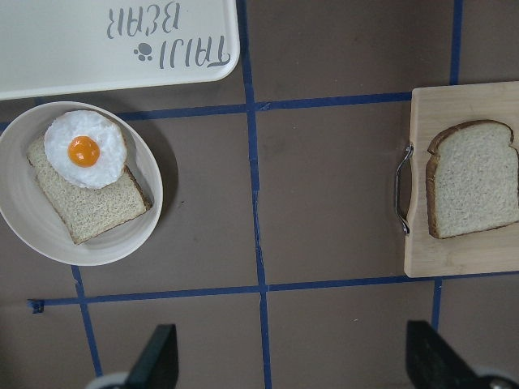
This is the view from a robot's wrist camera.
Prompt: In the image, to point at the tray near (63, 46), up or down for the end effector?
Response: Up.

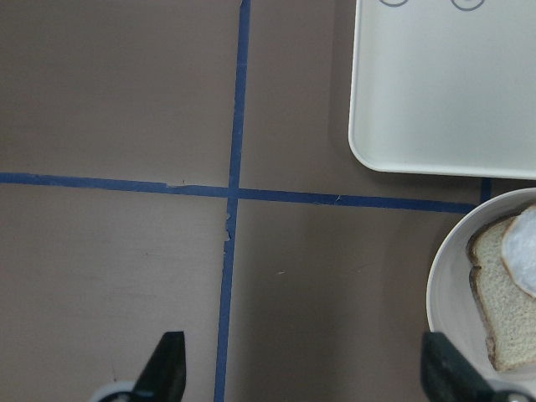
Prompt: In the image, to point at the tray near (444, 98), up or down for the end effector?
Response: Up.

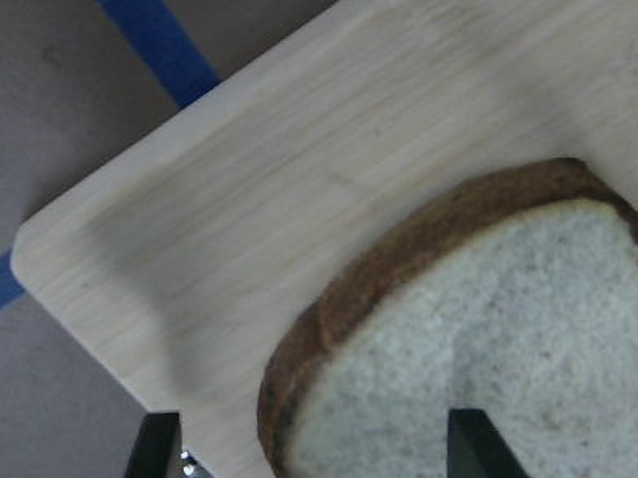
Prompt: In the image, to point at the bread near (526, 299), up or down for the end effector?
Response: Up.

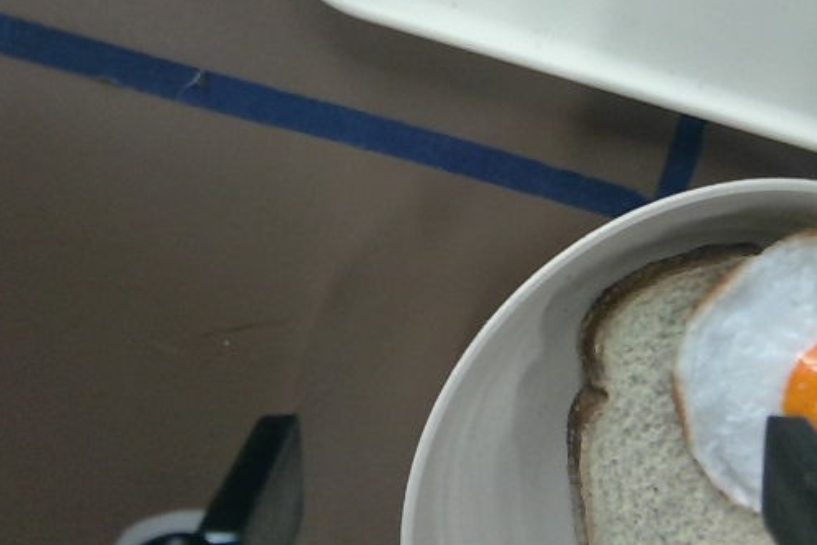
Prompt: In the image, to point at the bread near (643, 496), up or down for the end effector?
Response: Down.

